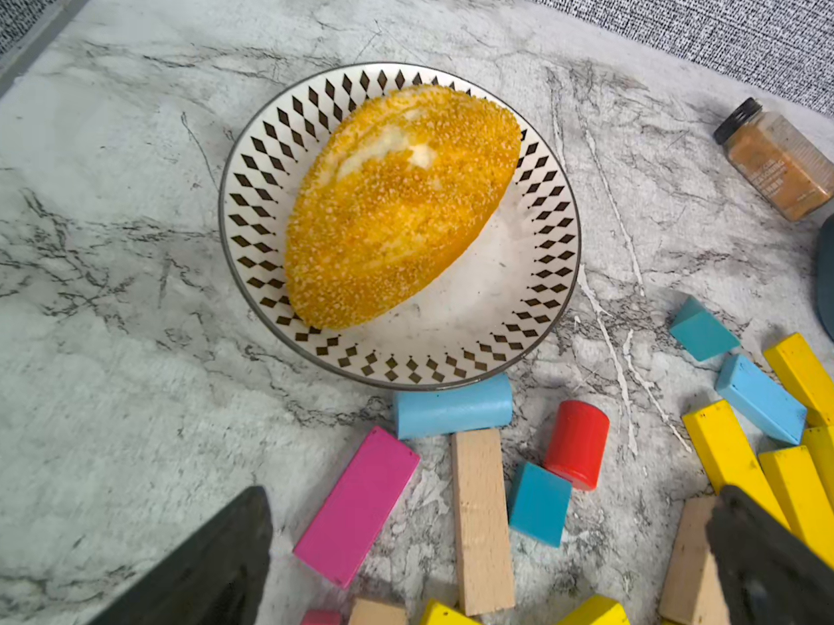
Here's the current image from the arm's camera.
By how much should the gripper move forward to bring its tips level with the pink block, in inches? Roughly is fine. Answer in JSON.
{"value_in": 3}
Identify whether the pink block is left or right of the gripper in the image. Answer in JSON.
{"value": "left"}
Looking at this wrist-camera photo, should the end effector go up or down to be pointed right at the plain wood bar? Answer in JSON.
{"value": "down"}
